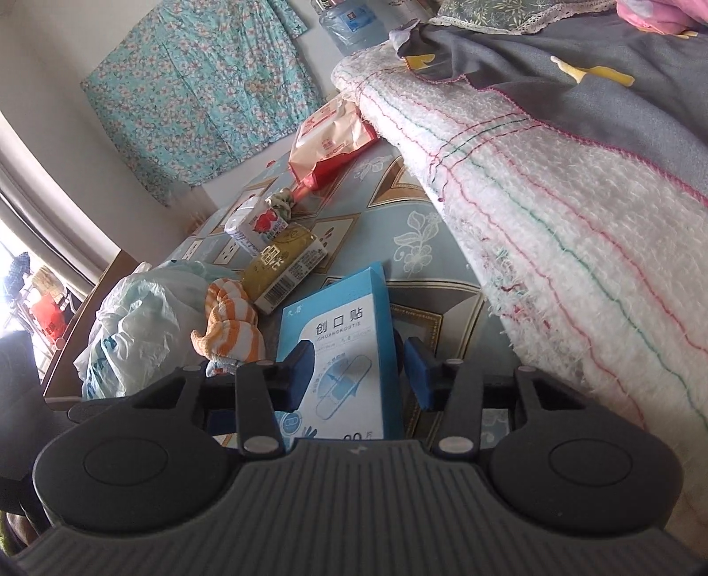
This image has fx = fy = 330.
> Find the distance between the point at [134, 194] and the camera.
Looking through the camera, the point at [134, 194] is about 1.786 m away.
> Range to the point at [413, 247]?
The camera sees the point at [413, 247] at a depth of 0.228 m.
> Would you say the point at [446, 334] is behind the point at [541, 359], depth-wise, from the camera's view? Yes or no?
yes
